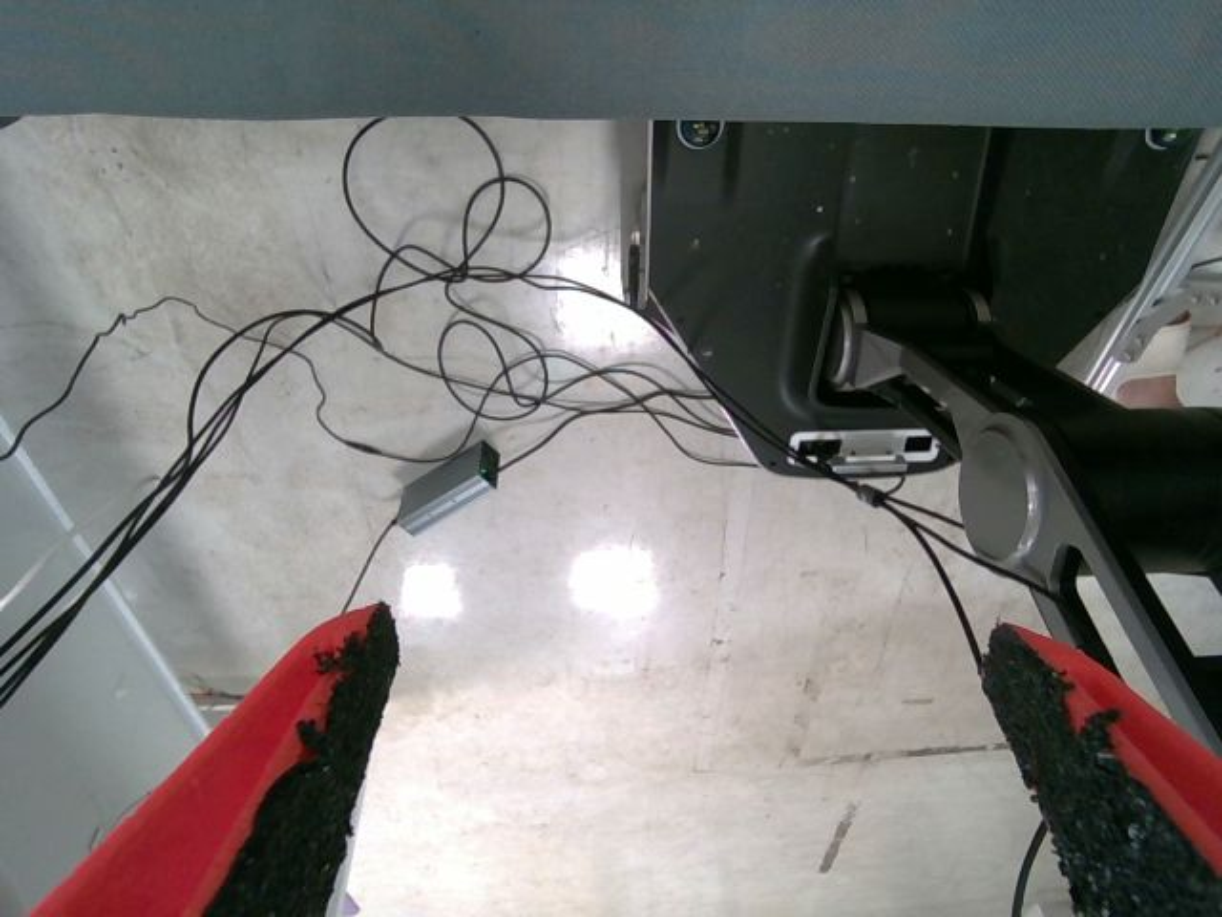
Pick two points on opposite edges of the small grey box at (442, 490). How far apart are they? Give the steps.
Real span ≈ 22.0 cm
Opposite edges: (397, 518), (497, 458)
Apparent span = √((497 - 397)² + (518 - 458)²) = 117 px
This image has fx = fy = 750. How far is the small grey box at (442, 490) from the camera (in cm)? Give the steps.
Distance from the camera = focal length × real span / apparent span = 750 × 22.0 / 117 = 141.0 cm
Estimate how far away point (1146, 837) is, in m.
0.068
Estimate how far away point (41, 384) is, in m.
1.272
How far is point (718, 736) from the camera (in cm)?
225.2
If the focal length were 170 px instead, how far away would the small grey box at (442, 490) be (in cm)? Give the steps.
Distance from the camera = focal length × real span / apparent span = 170 × 22.0 / 117 = 32.0 cm
